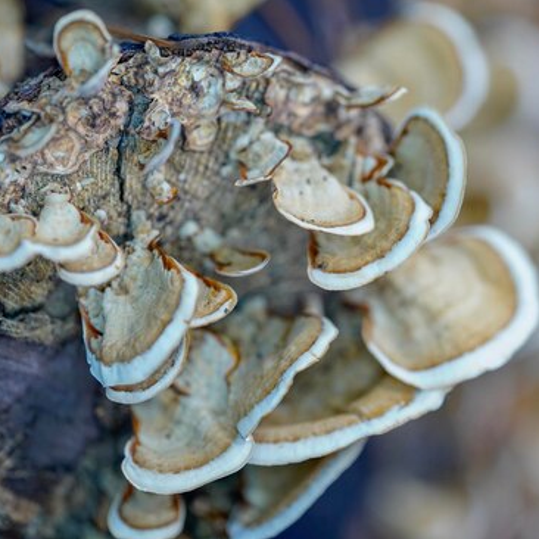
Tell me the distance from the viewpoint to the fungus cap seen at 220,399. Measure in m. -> 0.16m
